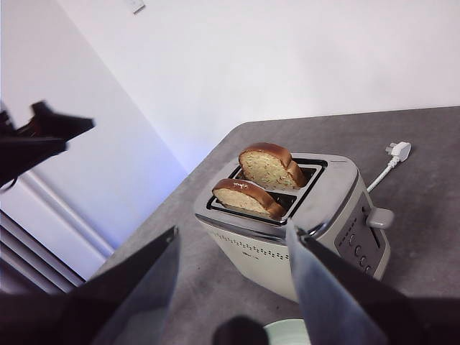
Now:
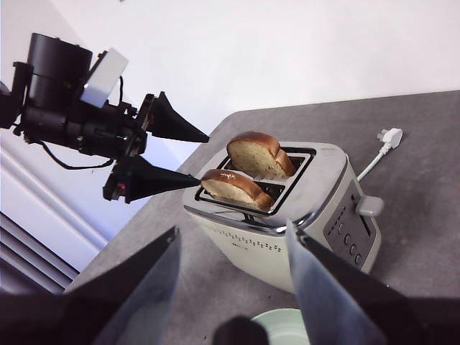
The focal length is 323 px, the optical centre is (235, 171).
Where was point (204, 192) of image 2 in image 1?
[216, 201]
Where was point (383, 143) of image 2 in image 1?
[392, 156]
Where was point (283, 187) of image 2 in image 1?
[295, 197]
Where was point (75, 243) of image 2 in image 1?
[80, 249]
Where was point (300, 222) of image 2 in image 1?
[312, 232]
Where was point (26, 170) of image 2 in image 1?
[36, 176]
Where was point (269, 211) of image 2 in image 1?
[281, 221]
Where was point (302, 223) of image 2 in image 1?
[313, 234]
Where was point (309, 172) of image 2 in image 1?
[320, 183]
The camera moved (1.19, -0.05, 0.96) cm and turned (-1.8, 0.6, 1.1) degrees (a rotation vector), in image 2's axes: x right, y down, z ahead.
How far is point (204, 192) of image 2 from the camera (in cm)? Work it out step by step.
In image 1: (216, 201)
Lens distortion: small
With the camera's turn undone = (216, 201) rotated by (1.8, -0.6, -1.1) degrees = (213, 191)
Shift in x = 213 - 204 = 9 px, too small to triangulate
Depth by eye ≈ 49.1 cm
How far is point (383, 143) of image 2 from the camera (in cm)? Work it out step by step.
In image 1: (392, 156)
Lens distortion: small
With the camera's turn undone = (392, 156) rotated by (1.8, -0.6, -1.1) degrees = (388, 143)
Shift in x = 388 - 383 = 5 px, too small to triangulate
Depth by eye ≈ 63.8 cm
